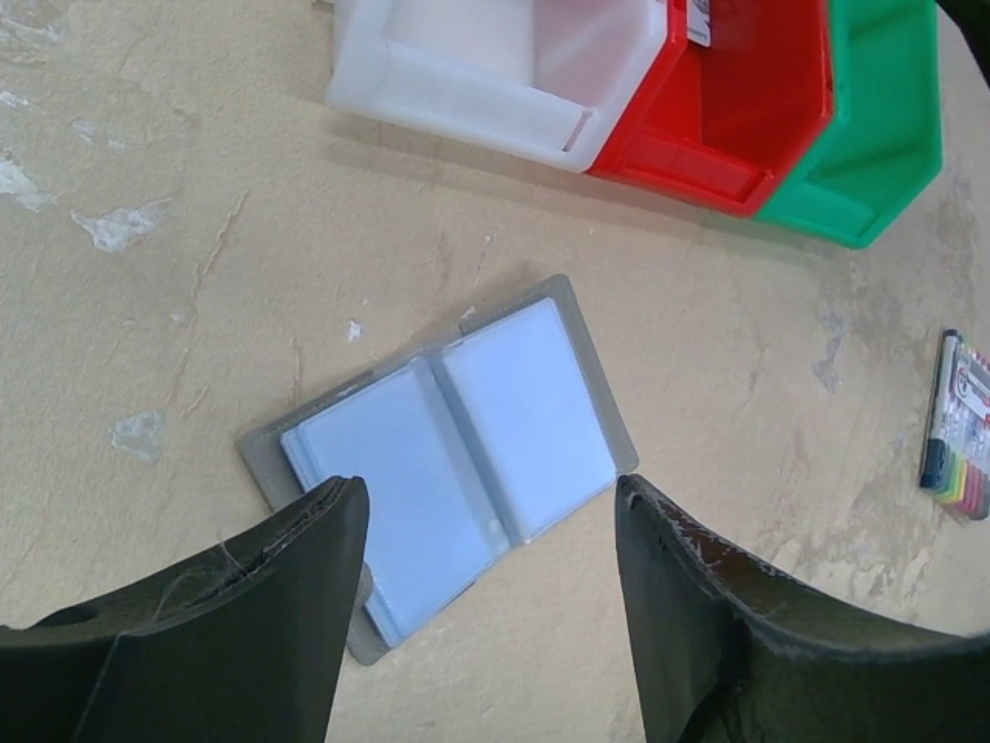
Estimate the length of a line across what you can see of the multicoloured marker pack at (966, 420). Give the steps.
True size ≈ 14.3 cm
Edges: (952, 510), (977, 352)
Size in the image = √((977 − 952)² + (510 − 352)²) = 160 px
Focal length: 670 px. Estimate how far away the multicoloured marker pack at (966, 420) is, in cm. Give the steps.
Distance from the camera = focal length × true size ÷ size in the image = 670 × 14.3 ÷ 160 = 59.9 cm
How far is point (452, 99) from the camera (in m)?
0.25
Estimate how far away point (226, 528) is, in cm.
23.6
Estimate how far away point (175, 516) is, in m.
0.23
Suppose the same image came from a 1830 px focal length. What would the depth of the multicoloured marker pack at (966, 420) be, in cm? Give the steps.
Distance from the camera = focal length × true size ÷ size in the image = 1830 × 14.3 ÷ 160 = 163.6 cm
